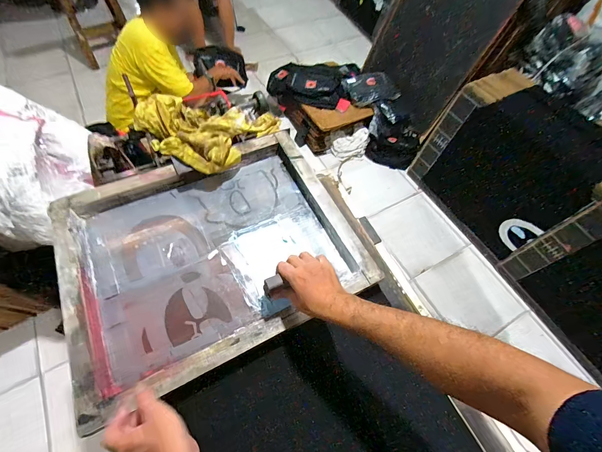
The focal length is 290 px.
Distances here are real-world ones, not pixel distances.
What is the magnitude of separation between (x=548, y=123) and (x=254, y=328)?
162.9cm

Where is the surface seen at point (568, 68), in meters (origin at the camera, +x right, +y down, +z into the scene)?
(1.172, -0.691, 1.265)

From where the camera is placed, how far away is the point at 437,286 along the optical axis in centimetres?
145.7

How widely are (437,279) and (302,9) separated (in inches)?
87.04

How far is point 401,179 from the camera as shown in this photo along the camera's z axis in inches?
67.48

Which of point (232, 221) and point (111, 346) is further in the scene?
point (232, 221)

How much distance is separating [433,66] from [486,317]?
125.9cm

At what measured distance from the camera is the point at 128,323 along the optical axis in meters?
0.546

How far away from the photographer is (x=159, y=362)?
520 mm

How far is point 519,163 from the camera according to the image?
1321 millimetres

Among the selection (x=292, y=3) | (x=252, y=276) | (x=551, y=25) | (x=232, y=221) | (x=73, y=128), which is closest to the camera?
(x=252, y=276)

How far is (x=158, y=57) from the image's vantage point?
131.4cm

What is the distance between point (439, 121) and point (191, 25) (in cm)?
143.0

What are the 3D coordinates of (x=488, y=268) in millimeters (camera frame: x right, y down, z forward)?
(954, 216, 1465)

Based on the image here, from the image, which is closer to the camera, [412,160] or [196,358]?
[196,358]

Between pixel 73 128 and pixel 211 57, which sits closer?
pixel 73 128

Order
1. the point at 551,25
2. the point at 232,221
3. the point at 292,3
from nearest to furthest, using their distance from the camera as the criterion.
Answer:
the point at 232,221
the point at 551,25
the point at 292,3

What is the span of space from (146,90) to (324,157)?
0.982m

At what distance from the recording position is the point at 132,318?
55.3cm

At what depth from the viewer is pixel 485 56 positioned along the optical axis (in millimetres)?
1258

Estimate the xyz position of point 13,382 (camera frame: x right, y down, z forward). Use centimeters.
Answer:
(-124.3, 67.4, 125.0)

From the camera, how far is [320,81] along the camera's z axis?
5.404 ft

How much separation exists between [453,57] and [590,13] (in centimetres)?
60.9
